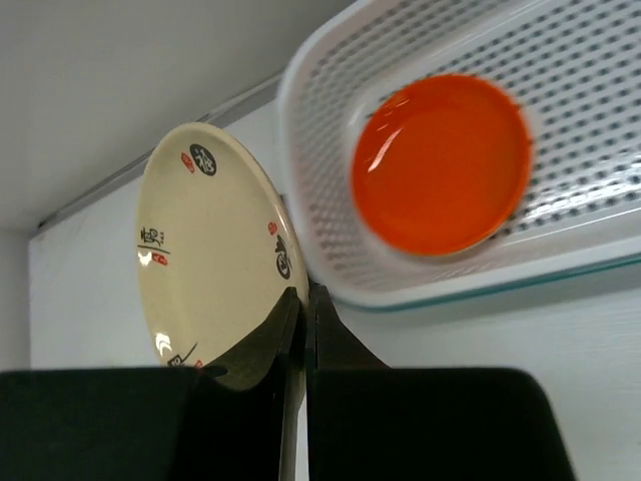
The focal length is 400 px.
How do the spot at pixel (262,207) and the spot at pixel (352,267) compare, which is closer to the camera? The spot at pixel (262,207)
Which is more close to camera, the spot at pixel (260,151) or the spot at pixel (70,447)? The spot at pixel (70,447)
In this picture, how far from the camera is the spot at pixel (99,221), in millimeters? Approx. 662 mm
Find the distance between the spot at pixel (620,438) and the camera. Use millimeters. Approx. 269 mm
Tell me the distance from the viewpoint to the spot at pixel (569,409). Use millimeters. Approx. 286 mm
